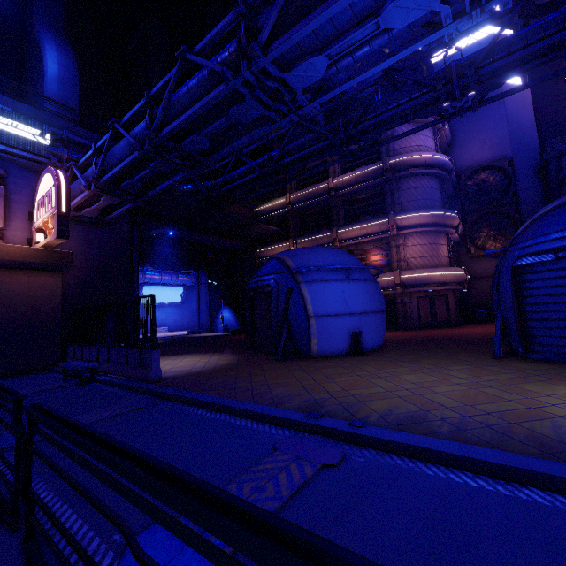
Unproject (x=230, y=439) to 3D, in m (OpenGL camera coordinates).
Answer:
(-0.88, -2.63, -4.74)

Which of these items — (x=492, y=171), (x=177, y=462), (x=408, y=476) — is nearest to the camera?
(x=408, y=476)

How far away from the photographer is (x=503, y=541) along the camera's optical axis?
2428 mm

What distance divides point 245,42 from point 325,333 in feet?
32.5

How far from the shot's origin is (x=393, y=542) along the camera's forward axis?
249 centimetres

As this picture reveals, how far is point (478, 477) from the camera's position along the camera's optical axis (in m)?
3.34

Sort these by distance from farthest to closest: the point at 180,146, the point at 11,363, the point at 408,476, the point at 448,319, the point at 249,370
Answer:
the point at 448,319 > the point at 11,363 > the point at 180,146 > the point at 249,370 > the point at 408,476

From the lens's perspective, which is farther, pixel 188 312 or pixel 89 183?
pixel 188 312

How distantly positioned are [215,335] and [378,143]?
74.2ft

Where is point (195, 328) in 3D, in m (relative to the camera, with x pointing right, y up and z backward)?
(-14.67, -7.67, -47.66)

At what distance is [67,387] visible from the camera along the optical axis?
9.49 m

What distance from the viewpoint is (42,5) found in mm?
21969

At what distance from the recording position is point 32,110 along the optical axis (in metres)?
16.8

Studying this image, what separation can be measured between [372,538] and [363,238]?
23.5 metres

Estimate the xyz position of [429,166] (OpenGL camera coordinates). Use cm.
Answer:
(1175, 934, -2272)

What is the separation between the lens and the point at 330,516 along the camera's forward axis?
9.37ft

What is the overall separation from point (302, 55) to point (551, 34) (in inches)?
380

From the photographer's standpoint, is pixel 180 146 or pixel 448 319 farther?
pixel 448 319

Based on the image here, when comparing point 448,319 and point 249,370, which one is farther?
point 448,319

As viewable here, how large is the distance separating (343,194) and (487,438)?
24338 mm

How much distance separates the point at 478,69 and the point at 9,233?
2364 centimetres

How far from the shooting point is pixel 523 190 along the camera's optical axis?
82.9 feet

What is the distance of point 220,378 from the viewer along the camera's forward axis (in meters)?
8.91
